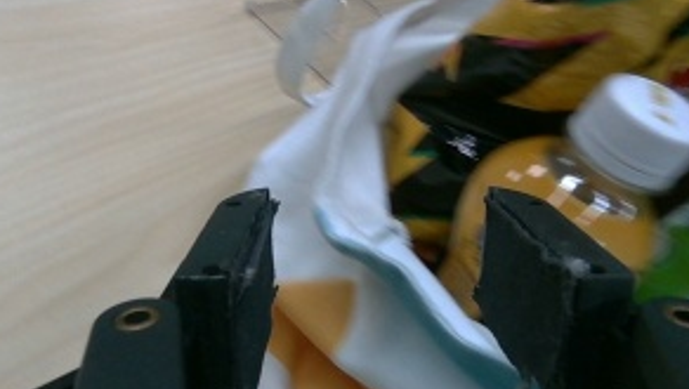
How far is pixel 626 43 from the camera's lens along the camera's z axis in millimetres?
174

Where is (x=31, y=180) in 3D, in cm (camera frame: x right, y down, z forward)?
(-16.3, -0.7, 26.4)

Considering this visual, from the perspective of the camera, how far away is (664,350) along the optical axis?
6.1cm

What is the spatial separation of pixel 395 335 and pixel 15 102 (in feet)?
0.864

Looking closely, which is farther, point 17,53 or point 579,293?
point 17,53

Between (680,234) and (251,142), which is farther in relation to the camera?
(251,142)

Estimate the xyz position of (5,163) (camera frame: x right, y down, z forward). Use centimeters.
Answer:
(-17.9, -1.6, 26.6)

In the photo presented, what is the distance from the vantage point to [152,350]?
6.1 centimetres

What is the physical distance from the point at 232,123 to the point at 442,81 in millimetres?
170

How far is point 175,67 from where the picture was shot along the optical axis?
14.12 inches

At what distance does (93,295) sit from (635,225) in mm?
220

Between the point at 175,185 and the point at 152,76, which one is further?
the point at 152,76

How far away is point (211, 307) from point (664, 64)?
0.177 m

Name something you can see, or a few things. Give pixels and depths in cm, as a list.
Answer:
- white cap [642,126]: 13.3 cm

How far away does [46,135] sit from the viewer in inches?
11.24

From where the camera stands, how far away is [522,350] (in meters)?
0.087

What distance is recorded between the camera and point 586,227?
0.150 m

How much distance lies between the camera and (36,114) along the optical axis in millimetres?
294
